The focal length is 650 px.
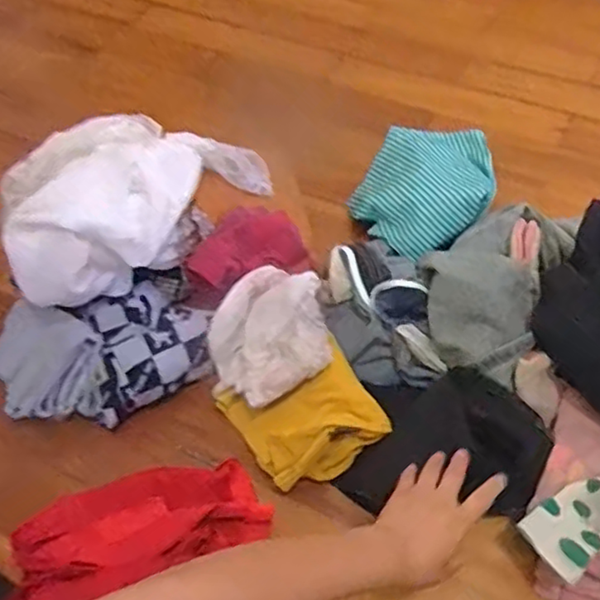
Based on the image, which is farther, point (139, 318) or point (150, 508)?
point (139, 318)

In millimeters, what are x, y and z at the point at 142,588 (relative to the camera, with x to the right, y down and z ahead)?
(-90, 166, 375)

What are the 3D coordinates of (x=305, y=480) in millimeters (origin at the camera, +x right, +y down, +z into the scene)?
(7, 208, 745)

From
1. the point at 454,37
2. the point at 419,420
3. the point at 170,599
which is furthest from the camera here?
the point at 454,37

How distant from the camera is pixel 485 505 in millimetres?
584

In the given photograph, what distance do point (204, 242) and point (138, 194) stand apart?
0.329ft

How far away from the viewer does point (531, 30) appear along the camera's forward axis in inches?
52.21

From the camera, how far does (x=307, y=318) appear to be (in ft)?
2.466

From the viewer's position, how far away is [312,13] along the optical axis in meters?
1.472

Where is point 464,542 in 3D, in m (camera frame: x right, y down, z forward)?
(0.179, 0.264, 0.686)

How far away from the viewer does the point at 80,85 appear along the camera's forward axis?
57.76 inches

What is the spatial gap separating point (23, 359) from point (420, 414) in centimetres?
49.6

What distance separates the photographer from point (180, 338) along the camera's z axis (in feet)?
2.640

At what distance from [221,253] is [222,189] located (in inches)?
3.26

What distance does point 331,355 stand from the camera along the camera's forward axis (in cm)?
74.6

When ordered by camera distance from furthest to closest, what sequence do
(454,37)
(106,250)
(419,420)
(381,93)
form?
(454,37), (381,93), (106,250), (419,420)

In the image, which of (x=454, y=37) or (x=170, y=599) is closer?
(x=170, y=599)

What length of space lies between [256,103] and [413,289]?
639 millimetres

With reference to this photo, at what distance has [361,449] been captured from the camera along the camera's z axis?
2.448ft

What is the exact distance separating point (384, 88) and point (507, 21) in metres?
0.380

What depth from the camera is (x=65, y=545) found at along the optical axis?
72.5 cm

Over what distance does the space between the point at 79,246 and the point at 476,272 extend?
17.52 inches

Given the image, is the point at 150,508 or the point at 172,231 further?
the point at 172,231
